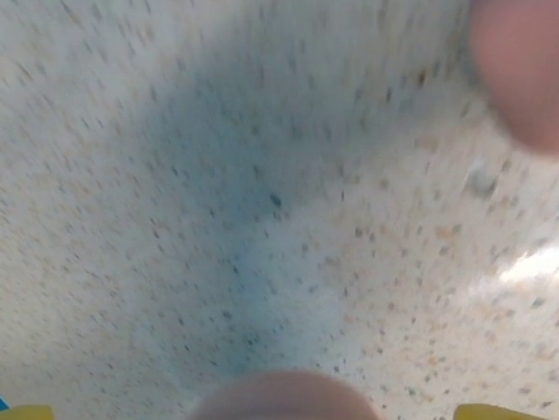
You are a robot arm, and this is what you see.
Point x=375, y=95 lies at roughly 13.8 centimetres from the camera.
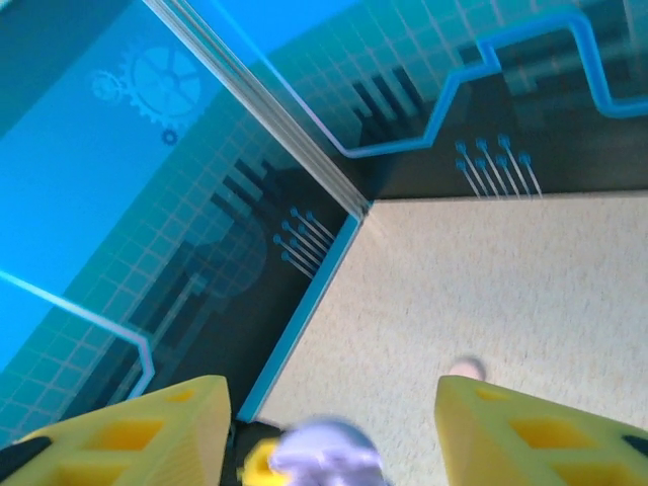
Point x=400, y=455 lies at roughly 55.1 centimetres from the camera.
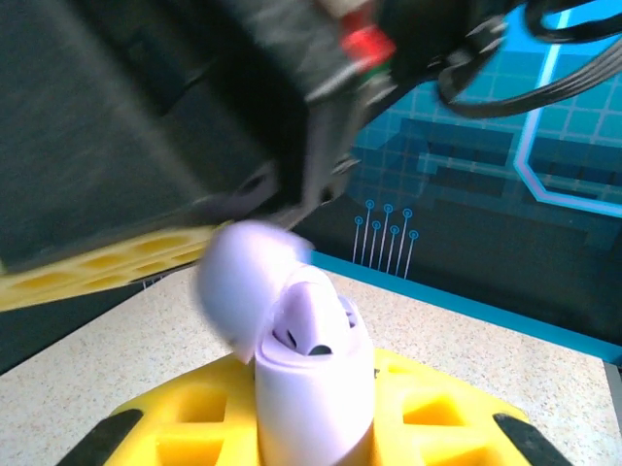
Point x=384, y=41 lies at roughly 7.7 centimetres from the camera.
